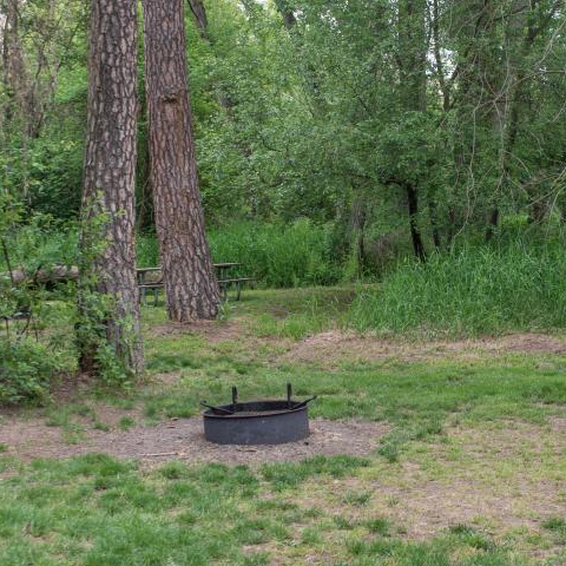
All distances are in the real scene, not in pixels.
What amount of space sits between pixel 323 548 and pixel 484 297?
22.3 feet

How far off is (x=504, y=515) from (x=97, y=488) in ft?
6.97

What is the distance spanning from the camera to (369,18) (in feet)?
41.4

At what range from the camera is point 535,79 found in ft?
40.7

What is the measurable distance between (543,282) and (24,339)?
5763 millimetres

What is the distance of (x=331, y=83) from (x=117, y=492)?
322 inches

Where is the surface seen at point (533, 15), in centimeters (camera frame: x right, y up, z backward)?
(313, 334, -1232)

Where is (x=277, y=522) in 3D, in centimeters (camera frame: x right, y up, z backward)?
(-2, -110, -481)

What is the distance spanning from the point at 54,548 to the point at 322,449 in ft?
7.20

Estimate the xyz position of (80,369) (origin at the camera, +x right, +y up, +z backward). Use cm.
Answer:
(-160, -68, -836)

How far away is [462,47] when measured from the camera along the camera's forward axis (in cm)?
1231

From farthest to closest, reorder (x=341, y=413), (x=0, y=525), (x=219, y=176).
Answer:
1. (x=219, y=176)
2. (x=341, y=413)
3. (x=0, y=525)

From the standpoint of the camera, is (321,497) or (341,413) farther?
(341,413)

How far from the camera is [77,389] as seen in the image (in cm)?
808

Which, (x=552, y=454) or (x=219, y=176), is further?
(x=219, y=176)

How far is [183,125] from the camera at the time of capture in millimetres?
11788

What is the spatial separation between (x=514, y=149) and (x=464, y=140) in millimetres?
740

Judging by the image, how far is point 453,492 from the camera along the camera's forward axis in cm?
529

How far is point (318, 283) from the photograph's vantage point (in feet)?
53.1

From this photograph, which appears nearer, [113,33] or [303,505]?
[303,505]

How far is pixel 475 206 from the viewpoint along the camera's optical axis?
495 inches

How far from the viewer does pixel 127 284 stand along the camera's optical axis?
328 inches

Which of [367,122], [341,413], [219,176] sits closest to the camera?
[341,413]
